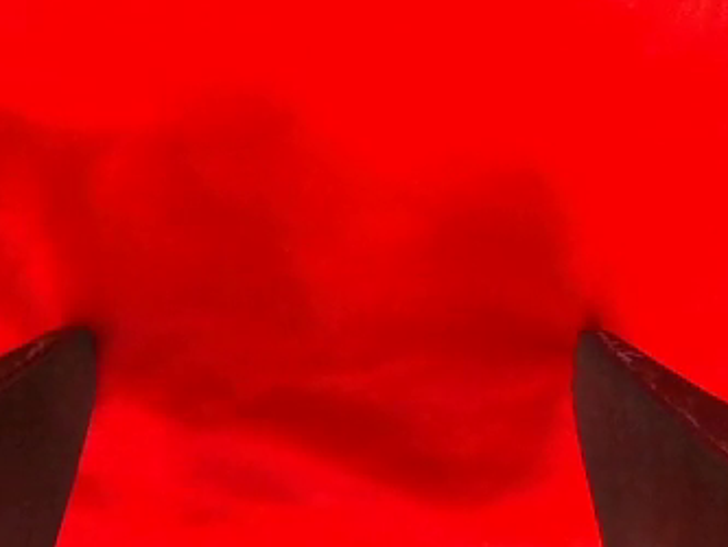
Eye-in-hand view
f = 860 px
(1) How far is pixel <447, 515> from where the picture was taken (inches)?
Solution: 7.0 inches
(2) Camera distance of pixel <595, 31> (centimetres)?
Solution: 11.7 centimetres
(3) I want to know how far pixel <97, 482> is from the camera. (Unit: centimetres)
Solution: 16.7 centimetres
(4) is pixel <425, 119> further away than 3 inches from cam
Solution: yes
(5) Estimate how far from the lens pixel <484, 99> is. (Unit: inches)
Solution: 4.8 inches
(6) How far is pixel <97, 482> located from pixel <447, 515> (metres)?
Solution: 0.070 metres
